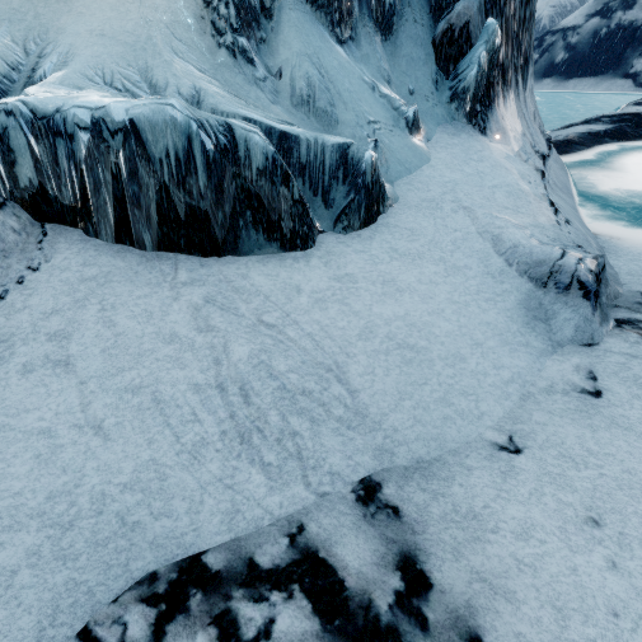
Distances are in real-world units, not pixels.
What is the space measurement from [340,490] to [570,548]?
161 cm

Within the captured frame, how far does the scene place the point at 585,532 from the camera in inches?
118

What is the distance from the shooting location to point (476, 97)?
8631 mm

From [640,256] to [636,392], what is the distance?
4.58 m

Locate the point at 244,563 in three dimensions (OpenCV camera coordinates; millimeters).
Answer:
(-484, 1523, 2587)

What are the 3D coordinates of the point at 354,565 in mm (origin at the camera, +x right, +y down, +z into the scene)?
(208, 1570, 2674)

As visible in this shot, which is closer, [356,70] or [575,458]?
[575,458]

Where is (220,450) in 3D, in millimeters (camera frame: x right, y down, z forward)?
(-777, 993, 3135)

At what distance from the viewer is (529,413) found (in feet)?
12.7

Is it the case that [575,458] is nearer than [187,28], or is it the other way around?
[575,458]

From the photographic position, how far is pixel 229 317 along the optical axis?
397 cm

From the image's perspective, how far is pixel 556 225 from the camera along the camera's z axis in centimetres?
683

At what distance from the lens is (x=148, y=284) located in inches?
157

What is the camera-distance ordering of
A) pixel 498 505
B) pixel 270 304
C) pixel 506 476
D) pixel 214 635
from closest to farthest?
pixel 214 635 < pixel 498 505 < pixel 506 476 < pixel 270 304

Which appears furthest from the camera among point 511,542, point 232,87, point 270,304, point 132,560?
point 232,87

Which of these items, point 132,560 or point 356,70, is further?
point 356,70

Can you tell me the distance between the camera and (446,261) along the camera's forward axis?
547cm

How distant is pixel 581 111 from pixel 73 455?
2343 inches

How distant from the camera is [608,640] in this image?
2.46m

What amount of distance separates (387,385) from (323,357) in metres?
0.65

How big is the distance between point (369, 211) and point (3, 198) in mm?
4131

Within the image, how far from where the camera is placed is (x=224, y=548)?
2.67 metres

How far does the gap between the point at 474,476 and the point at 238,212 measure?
3.38 metres
